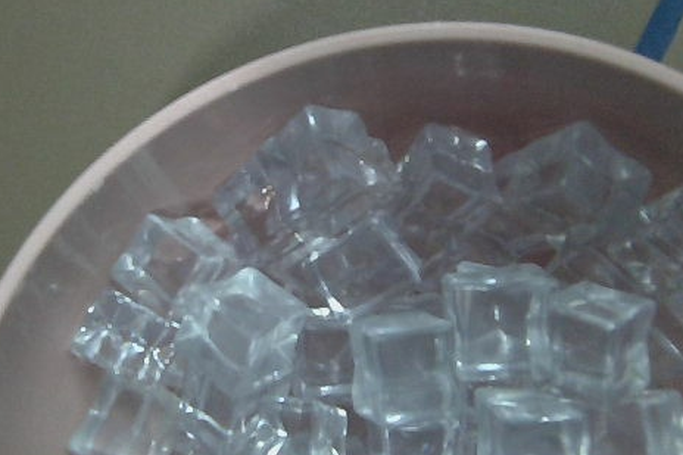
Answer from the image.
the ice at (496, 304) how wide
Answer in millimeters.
22

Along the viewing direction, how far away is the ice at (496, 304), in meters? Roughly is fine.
0.16

